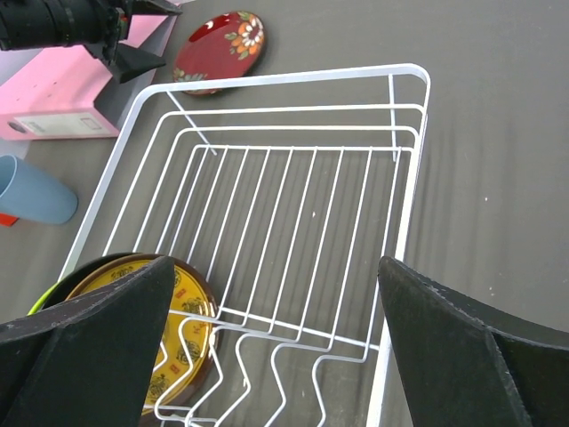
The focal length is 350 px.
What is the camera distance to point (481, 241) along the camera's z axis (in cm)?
31.3

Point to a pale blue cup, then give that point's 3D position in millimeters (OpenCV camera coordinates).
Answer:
[36, 191], at (-340, -34, 471)

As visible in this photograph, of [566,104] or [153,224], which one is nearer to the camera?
[566,104]

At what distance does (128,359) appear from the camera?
104mm

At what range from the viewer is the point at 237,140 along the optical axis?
1.526ft

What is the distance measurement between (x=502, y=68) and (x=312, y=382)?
0.38 m

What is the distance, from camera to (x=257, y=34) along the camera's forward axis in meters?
0.51

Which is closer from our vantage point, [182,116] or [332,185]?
[332,185]

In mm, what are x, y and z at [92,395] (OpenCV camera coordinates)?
(-47, 44, 85)

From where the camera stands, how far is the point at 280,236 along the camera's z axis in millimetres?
389

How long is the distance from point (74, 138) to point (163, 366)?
0.47 metres

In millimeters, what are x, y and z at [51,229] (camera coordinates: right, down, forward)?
(-365, 20, 539)

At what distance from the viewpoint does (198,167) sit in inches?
18.60

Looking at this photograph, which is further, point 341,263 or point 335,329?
point 341,263

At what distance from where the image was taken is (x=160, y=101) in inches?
21.85

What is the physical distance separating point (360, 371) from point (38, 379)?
29.1cm

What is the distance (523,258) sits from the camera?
0.30 metres

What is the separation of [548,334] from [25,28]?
509 millimetres
